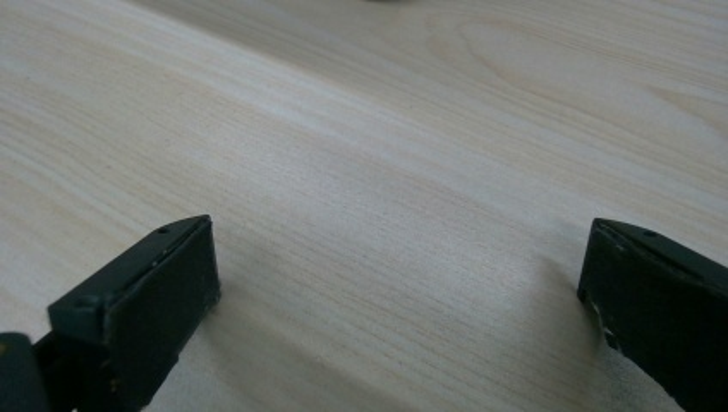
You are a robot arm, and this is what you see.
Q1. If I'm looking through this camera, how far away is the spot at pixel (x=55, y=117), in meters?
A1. 0.12

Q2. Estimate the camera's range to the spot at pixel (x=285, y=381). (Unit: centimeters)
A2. 9

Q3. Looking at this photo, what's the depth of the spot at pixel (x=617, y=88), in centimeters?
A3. 13

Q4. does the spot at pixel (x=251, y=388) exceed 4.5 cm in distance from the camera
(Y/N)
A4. Y.

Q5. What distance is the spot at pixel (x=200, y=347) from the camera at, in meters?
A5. 0.09

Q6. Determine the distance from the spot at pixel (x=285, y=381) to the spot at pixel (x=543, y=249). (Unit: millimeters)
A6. 75

